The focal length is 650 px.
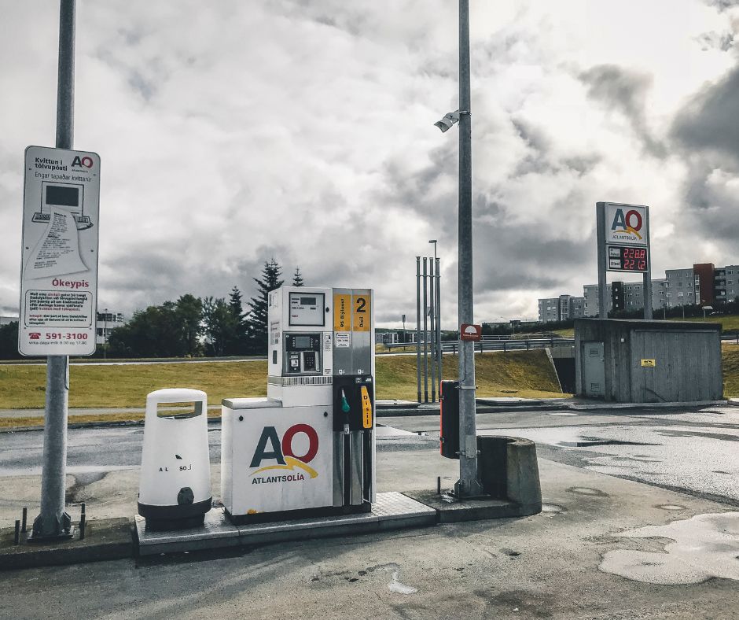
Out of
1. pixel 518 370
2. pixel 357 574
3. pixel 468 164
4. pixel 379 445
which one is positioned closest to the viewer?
pixel 357 574

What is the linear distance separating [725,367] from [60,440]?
44217 millimetres

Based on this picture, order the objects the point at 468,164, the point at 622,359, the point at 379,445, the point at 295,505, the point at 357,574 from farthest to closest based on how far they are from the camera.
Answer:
the point at 622,359, the point at 379,445, the point at 468,164, the point at 295,505, the point at 357,574

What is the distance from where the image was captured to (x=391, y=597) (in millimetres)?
5043

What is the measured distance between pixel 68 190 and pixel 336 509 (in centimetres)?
430

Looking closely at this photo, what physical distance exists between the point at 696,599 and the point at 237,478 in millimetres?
4254

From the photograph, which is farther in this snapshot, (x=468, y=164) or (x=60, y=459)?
(x=468, y=164)

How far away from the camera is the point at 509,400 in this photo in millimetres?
24453

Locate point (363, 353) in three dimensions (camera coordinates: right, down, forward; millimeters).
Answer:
(-68, 500, 7484)

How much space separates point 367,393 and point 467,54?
445cm

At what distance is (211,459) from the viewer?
12.1 meters

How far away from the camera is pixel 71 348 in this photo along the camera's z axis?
631 cm

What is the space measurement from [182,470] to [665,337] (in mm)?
23945

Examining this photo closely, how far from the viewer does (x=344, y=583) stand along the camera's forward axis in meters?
5.36

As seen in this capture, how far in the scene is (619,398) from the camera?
83.1 ft

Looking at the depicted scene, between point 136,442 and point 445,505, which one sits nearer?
point 445,505

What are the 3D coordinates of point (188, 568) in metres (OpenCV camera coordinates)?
(-1.59, 2.26, 5.72)

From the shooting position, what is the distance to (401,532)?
689 cm

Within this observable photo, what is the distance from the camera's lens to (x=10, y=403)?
25.9 meters

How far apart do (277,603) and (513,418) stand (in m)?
15.5

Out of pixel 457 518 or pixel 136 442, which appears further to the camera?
pixel 136 442

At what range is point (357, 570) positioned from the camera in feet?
18.6

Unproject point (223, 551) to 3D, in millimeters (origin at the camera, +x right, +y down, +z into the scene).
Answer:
(-1380, 2288, 6188)
